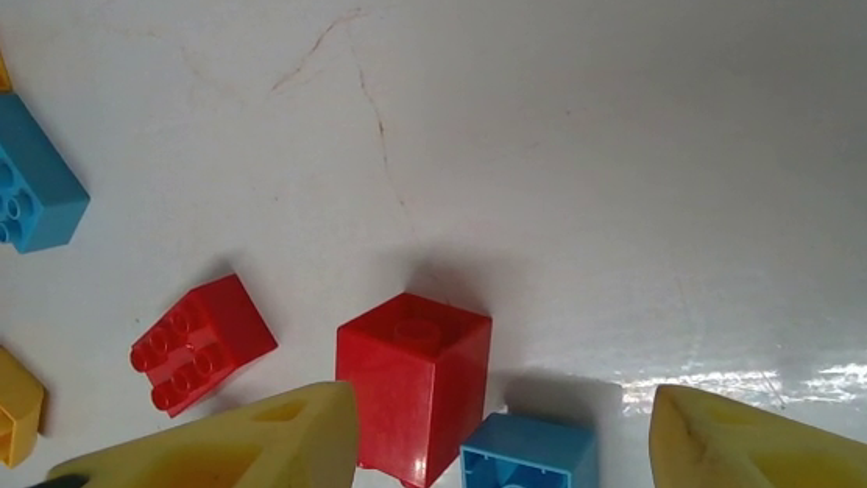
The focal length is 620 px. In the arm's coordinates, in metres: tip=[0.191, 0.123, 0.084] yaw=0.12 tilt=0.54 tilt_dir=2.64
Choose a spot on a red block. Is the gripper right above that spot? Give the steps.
Red block: at (414, 354)
Going straight down, the gripper lands at: (626, 284)
Offset right in the image ≈ -0.046 m
Offset up in the image ≈ -0.016 m
Image right, in the arm's axes = (cos(yaw), sin(yaw)) = (cos(0.12), sin(0.12)) = (0.993, 0.120)
Image up, in the arm's axes = (-sin(yaw), cos(yaw)) = (-0.120, 0.993)
Move = offset right × image right + offset up × image up = -0.046 × (0.993, 0.120) + (-0.016) × (-0.120, 0.993) = (-0.044, -0.021) m
New position = tip + move = (0.191, 0.123) + (-0.044, -0.021) = (0.147, 0.102) m
Length of the move = √((-0.044)² + (-0.021)²) = 0.049 m
Lined up (within 0.02 m)? 0.049 ≥ 0.02, so no
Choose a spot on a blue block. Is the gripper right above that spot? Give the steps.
Blue block: at (527, 468)
Going straight down, the gripper lands at: (626, 284)
Offset right in the image ≈ -0.021 m
Offset up in the image ≈ -0.050 m
Image right, in the arm's axes = (cos(yaw), sin(yaw)) = (cos(0.12), sin(0.12)) = (0.993, 0.120)
Image up, in the arm's axes = (-sin(yaw), cos(yaw)) = (-0.120, 0.993)
Move = offset right × image right + offset up × image up = -0.021 × (0.993, 0.120) + (-0.050) × (-0.120, 0.993) = (-0.015, -0.052) m
New position = tip + move = (0.191, 0.123) + (-0.015, -0.052) = (0.176, 0.071) m
Length of the move = √((-0.015)² + (-0.052)²) = 0.054 m
Lined up (within 0.02 m)? 0.054 ≥ 0.02, so no
